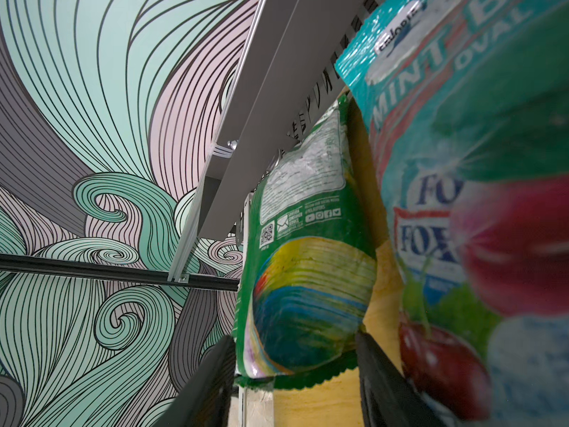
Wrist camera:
Operator: Which way should the camera pan to bring the teal-red packet at 496,221 to the centre of the view, left or right?
a. left b. right
Robot: b. right
Operator: From the viewpoint of someone looking back toward the camera, is the green packet at 304,281 right of the teal-red packet at 496,221?
a. yes b. no
Robot: a. yes
Operator: If a sensor reports each object's distance from the lens in meters, which reading would be higher, the teal-red packet at 496,221 or the green packet at 304,281?
a. the green packet b. the teal-red packet
Robot: a. the green packet
Operator: A rope from the camera is just long enough to reach the green packet at 304,281. Would it reach the teal-red packet at 496,221 too?
a. no b. yes
Robot: b. yes
